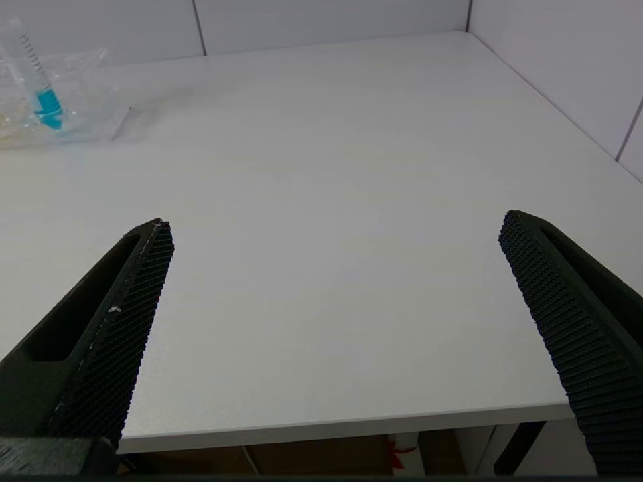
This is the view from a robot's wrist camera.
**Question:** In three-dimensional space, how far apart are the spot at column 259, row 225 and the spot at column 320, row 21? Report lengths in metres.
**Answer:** Approximately 0.454 metres

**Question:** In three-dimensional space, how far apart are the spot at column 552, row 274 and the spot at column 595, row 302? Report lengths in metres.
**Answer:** Approximately 0.013 metres

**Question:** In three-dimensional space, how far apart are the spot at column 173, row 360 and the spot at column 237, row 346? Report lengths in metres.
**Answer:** Approximately 0.042 metres

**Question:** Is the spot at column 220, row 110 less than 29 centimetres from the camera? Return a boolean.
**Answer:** False

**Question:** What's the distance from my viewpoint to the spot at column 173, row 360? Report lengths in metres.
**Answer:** Approximately 0.277 metres

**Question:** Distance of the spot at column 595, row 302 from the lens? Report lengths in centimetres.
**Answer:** Approximately 8.6 centimetres

